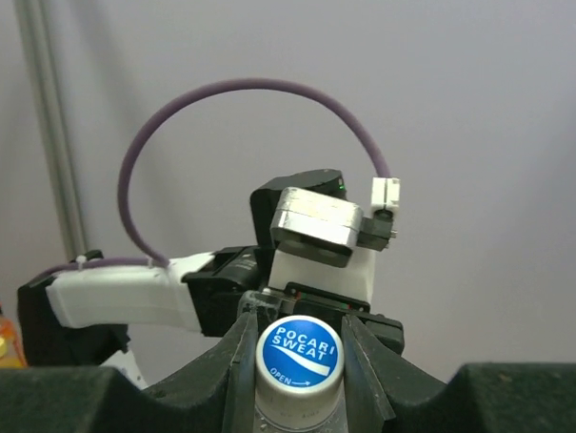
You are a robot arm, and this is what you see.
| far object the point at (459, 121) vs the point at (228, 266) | The point at (459, 121). |
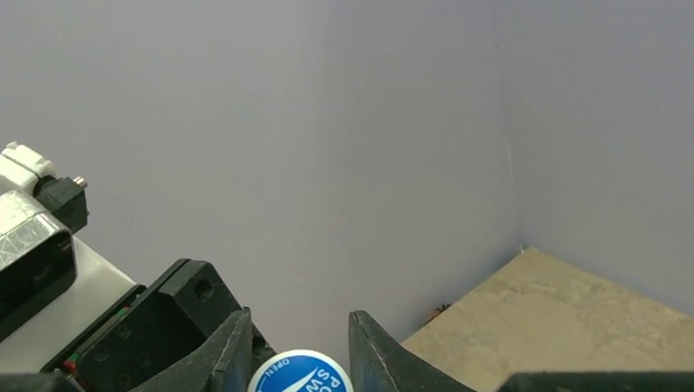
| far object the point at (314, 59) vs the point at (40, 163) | The point at (314, 59). |
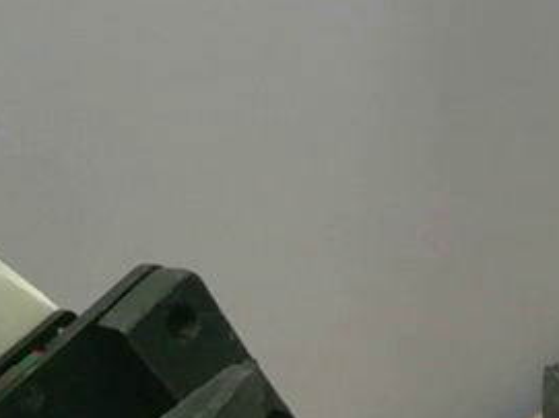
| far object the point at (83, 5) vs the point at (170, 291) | The point at (83, 5). |
